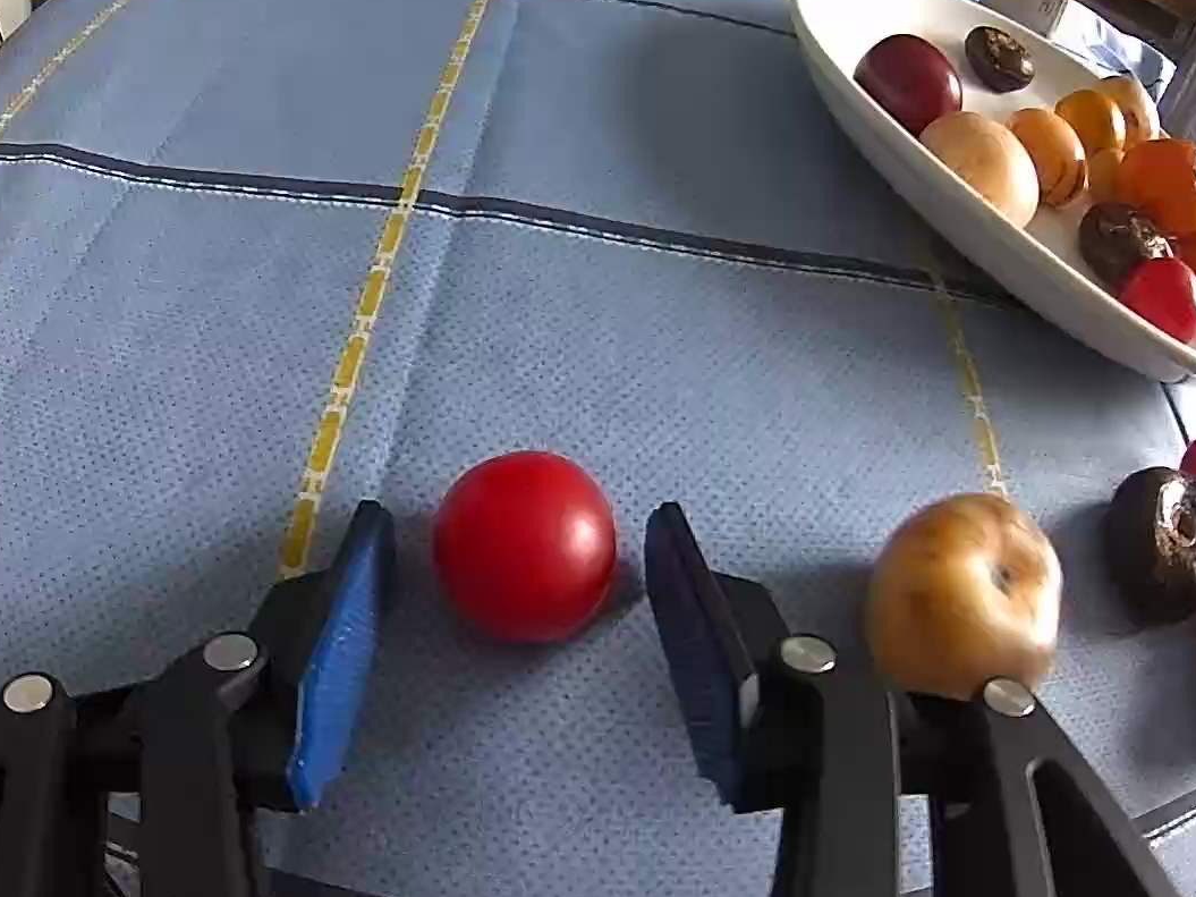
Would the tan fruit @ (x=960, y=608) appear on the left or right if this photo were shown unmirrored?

right

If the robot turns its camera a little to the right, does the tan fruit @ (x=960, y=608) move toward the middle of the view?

yes

